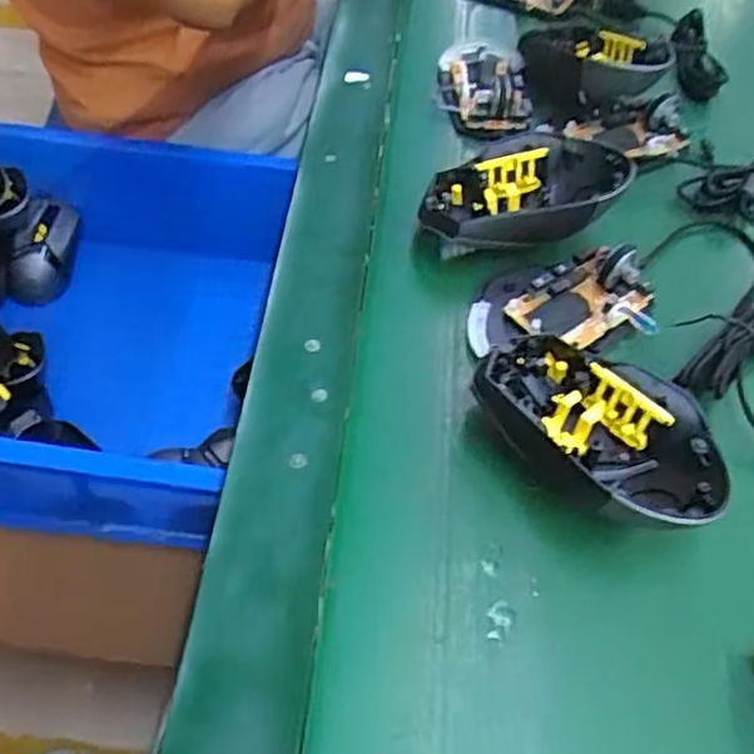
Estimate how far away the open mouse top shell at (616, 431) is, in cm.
34.6
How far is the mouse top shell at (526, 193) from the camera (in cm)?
43.7
